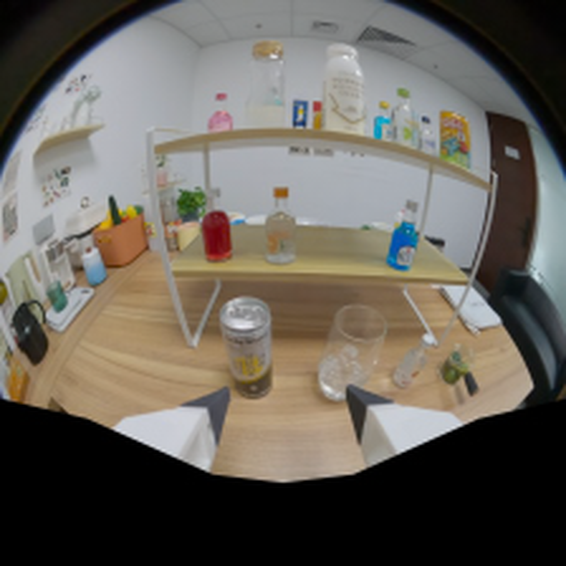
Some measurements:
Q1. By what amount is the red bottle at (218, 236) deeper than the silver drink can at (248, 347)? [centimetres]
A1. Around 5.1 centimeters.

Q2. When you look at this photo, can you tell me which of the two, the orange pot at (122, 238) or the green plant at (190, 203), is positioned farther away from the camera that took it?
A2. The green plant.

Q3. Which of the point at (137, 360) and the point at (226, 198) is at the front, depth-wise?
A3. The point at (137, 360).

